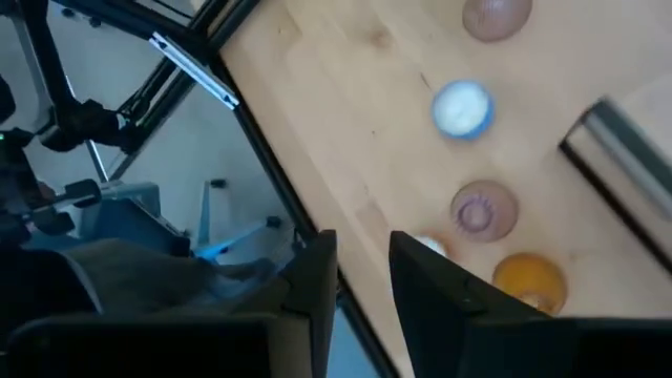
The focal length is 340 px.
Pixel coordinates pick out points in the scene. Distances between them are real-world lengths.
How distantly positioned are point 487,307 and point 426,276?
0.015m

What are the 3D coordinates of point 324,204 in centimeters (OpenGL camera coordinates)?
(-1.4, -2.1, -48.3)

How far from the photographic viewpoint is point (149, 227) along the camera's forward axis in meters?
1.145

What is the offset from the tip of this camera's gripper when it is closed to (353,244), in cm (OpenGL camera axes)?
(1.4, -5.5, -35.2)

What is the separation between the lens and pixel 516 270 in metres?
0.346

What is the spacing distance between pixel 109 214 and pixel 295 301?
4.540ft

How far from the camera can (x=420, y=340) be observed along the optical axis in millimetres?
80

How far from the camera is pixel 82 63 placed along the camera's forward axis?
2.407m

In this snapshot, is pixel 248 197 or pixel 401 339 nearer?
pixel 401 339

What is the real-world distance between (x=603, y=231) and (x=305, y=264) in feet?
1.207

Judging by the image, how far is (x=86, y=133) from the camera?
1.989 feet

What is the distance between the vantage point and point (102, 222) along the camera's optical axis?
1216 mm

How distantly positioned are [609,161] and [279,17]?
0.466m

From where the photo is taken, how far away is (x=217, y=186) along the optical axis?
5.672 ft

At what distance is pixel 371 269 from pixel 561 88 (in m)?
0.296

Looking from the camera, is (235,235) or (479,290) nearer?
(479,290)

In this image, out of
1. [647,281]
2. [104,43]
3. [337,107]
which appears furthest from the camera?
[104,43]

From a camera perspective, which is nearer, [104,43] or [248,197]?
[248,197]

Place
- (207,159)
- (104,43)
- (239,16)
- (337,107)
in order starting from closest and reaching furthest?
(337,107), (239,16), (207,159), (104,43)

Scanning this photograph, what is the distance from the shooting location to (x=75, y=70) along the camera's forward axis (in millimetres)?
2455

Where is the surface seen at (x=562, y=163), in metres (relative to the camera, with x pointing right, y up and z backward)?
(0.232, 0.026, -0.347)

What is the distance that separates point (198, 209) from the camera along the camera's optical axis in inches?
70.50

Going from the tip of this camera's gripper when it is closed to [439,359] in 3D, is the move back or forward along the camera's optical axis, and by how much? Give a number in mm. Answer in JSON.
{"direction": "back", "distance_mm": 40}

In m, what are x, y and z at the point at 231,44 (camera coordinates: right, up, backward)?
(-0.174, 0.243, -0.573)

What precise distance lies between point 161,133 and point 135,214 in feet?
3.128

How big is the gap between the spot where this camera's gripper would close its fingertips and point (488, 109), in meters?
0.303

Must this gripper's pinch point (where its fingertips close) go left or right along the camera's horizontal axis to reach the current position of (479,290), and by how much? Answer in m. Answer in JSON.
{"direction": "right", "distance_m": 0.018}
